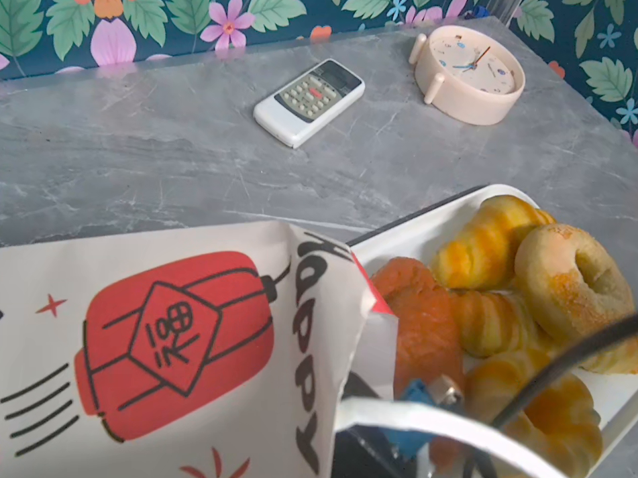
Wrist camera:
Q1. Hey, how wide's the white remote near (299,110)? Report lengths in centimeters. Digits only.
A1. 5.6

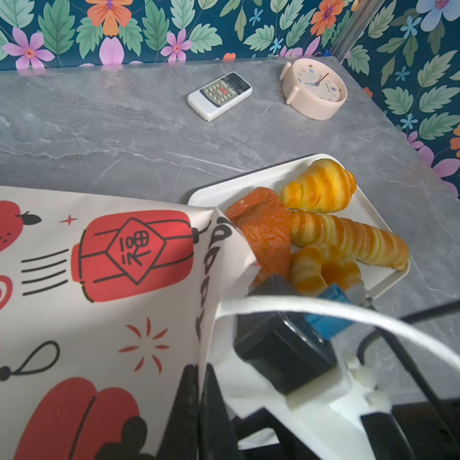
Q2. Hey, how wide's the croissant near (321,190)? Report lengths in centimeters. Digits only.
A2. 9.0

